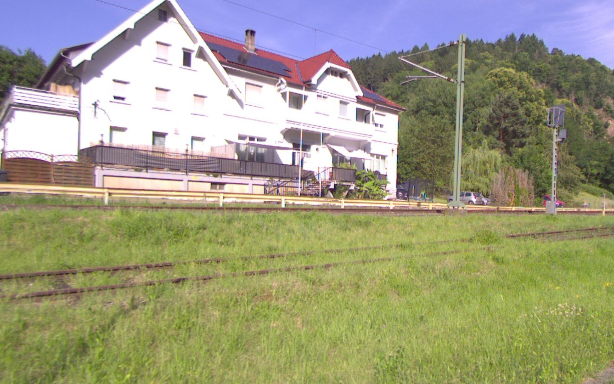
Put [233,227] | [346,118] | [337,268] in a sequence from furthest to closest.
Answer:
[346,118], [233,227], [337,268]

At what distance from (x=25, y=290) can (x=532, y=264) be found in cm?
842

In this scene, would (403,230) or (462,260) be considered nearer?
(462,260)

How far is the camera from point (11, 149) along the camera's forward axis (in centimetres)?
2669

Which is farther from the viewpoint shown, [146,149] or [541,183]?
[541,183]

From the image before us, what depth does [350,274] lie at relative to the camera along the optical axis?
6507 millimetres

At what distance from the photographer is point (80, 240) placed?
9.36m

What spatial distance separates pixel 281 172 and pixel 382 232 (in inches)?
712

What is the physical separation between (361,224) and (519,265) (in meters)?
6.07

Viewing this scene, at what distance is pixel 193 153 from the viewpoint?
26771 mm

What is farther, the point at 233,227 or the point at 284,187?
the point at 284,187

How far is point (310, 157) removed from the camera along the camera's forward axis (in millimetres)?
36085

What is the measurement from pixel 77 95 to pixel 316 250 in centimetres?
2247

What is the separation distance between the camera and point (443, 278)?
276 inches

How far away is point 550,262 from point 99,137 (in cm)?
2481

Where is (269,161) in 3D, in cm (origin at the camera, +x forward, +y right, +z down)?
(3333, -265, -208)

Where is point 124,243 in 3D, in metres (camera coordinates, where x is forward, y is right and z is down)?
(9.48, -3.63, 1.00)

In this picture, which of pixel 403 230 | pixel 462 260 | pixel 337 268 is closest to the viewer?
pixel 337 268

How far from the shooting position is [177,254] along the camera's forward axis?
9.02 m

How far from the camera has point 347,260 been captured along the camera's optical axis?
8264 mm

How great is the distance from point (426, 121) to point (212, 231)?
59.7 metres

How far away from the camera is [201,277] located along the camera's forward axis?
6.35 m

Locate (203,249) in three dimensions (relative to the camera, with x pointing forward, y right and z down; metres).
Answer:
(9.40, -2.07, 1.13)
